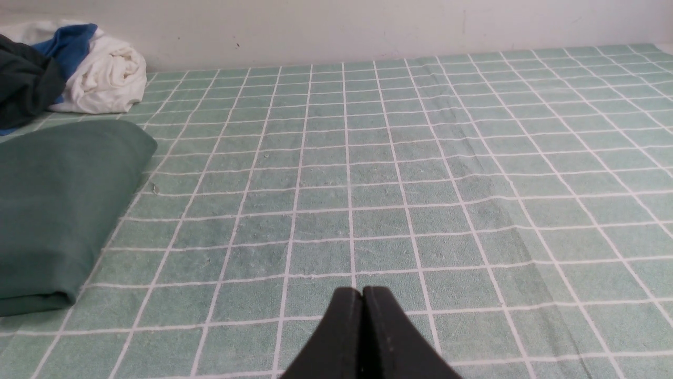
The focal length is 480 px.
Q1. For my depth test, please say which of the spot at pixel 459,58 and the spot at pixel 128,321 is the farther object.
A: the spot at pixel 459,58 B: the spot at pixel 128,321
A1. A: the spot at pixel 459,58

Q2. Which sits closer to the camera, the spot at pixel 233,329 or the spot at pixel 50,87, in this frame?
A: the spot at pixel 233,329 B: the spot at pixel 50,87
A2. A: the spot at pixel 233,329

Q3. is the spot at pixel 568,167 behind the spot at pixel 12,293 depth-wise
A: Yes B: No
A3. A: Yes

Q4. How far does the spot at pixel 436,217 lie from the point of view of this shot?
A: 125.6 cm B: 40.8 cm C: 71.6 cm
A4. B: 40.8 cm

Q5. Determine the distance from the spot at pixel 50,87 to the spot at pixel 128,321.
A: 44.9 cm B: 71.6 cm C: 28.2 cm
A5. A: 44.9 cm

